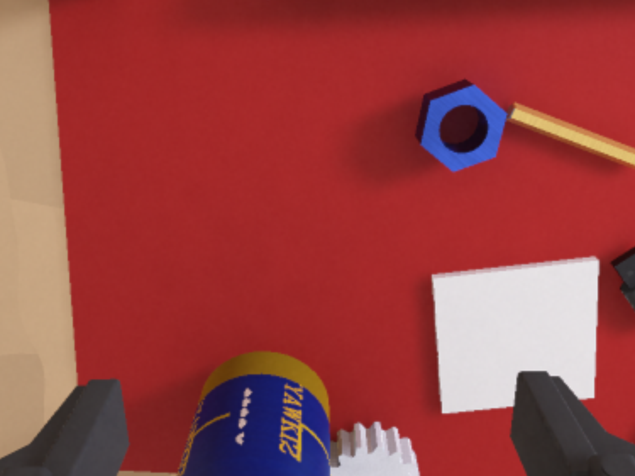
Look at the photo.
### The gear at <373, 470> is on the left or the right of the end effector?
right

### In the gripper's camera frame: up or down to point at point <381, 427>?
down

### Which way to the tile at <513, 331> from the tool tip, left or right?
right

